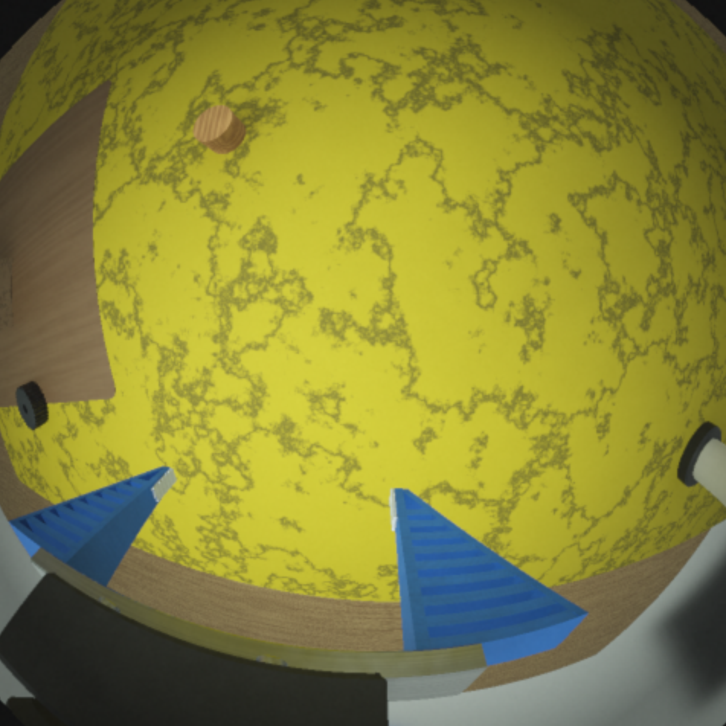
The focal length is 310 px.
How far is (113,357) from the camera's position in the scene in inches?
8.03

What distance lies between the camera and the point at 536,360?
195 mm

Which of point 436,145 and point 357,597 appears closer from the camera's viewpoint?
point 436,145

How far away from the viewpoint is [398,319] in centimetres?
19.1

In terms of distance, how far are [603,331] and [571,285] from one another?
0.049m

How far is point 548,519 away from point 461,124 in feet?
1.133

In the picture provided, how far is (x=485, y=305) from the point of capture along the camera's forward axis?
0.187 metres

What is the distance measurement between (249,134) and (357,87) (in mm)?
80

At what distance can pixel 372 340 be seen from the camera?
7.70 inches

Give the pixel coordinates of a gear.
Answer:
(34, 404)

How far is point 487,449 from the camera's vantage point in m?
0.214

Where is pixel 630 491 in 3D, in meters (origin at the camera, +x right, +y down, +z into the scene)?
(0.302, 0.141, 0.228)

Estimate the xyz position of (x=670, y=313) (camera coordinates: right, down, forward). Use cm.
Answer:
(28.2, -5.2, 17.7)

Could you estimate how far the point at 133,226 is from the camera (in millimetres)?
176

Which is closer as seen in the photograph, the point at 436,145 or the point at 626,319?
the point at 436,145

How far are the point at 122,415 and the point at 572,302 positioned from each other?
15.17 inches

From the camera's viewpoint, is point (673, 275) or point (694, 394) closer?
point (673, 275)

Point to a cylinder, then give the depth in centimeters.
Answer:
[220,130], 13.8 centimeters

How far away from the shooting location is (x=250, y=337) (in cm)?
19.7
